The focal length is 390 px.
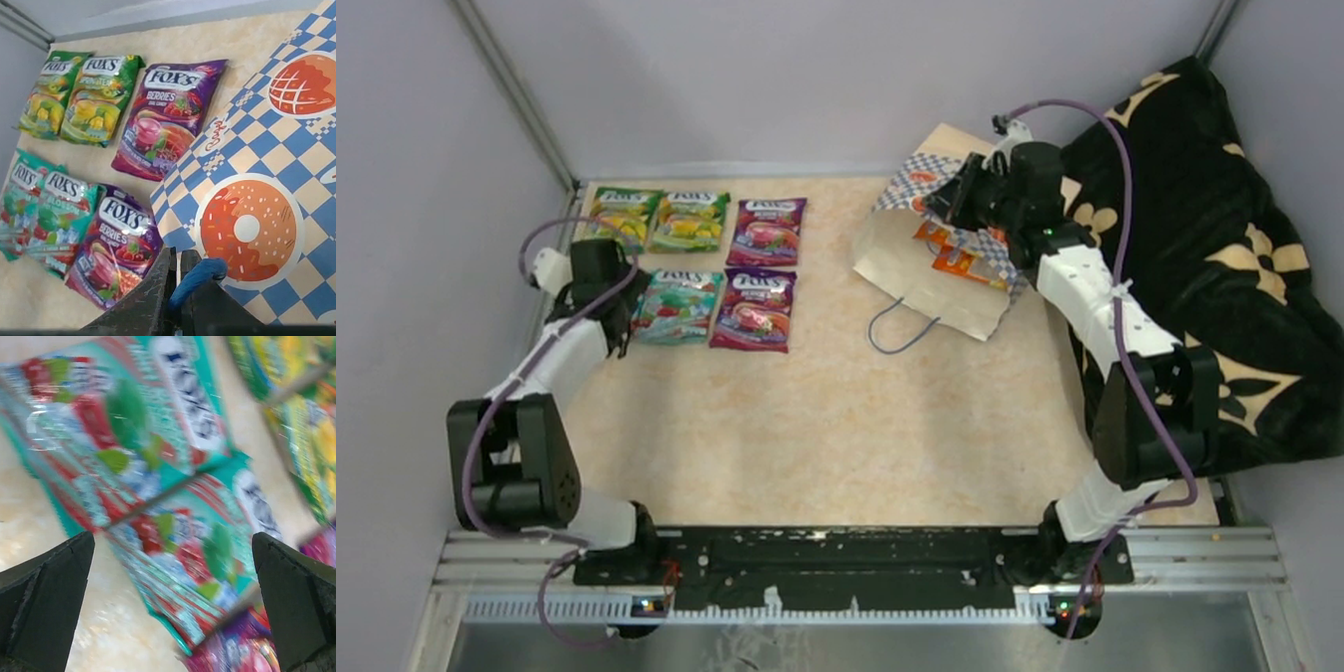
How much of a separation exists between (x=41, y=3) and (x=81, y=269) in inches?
19.86

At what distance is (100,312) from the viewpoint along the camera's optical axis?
49.9cm

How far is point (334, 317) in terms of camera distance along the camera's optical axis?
0.136 metres

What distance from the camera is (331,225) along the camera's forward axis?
0.492ft

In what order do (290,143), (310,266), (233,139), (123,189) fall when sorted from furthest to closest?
(123,189) → (233,139) → (290,143) → (310,266)

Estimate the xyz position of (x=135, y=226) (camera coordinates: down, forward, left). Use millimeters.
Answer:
(70, 463, 38)

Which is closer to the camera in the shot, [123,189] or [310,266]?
[310,266]

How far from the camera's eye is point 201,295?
0.090 m

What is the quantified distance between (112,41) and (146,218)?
13.85 inches

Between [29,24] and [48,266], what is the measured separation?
0.513 m

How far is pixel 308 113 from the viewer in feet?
0.589

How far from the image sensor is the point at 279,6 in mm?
467

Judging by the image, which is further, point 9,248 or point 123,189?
point 9,248

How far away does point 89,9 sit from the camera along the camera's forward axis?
70.7 centimetres

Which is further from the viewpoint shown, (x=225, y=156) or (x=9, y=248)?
(x=9, y=248)

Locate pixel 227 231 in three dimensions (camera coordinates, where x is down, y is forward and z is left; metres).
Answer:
(0.028, 0.172, -0.027)

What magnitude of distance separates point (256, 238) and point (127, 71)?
18.25 inches

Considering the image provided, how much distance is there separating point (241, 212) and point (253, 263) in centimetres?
2.4

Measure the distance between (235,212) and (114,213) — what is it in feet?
1.105

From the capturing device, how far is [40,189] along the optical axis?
0.625 metres

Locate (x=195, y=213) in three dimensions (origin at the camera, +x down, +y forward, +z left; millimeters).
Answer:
(23, 187, -13)

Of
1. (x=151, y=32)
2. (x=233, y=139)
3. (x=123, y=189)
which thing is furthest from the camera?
(x=151, y=32)

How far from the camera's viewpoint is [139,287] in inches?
3.82
